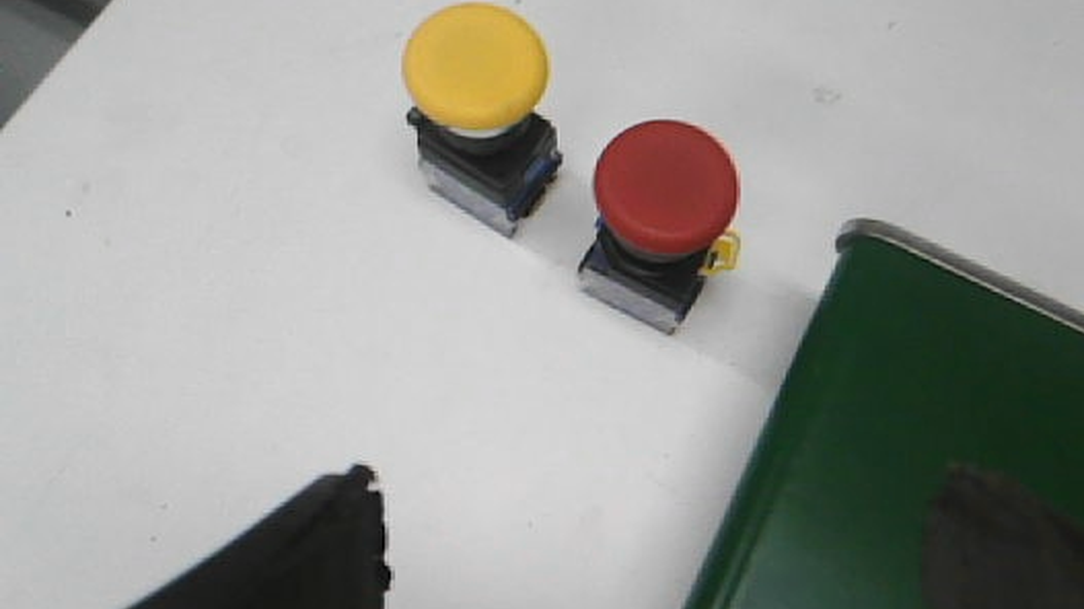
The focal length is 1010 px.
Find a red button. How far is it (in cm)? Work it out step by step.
Location: (665, 177)
Edge pixels: (595, 187), (737, 187)
Size in the image = 737 - 595 = 142 px
Physical size: about 3.7 cm
Distance from the camera = focal length * physical size / size in the image = 1010 * 3.7 / 142 = 26.3 cm
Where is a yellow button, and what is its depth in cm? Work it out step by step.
Location: (474, 62)
Edge pixels: (404, 66), (548, 66)
Size in the image = 548 - 404 = 144 px
Physical size: about 3.8 cm
Distance from the camera = focal length * physical size / size in the image = 1010 * 3.8 / 144 = 26.7 cm
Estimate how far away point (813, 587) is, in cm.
24.1
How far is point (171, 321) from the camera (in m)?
0.316
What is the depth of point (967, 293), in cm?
26.9
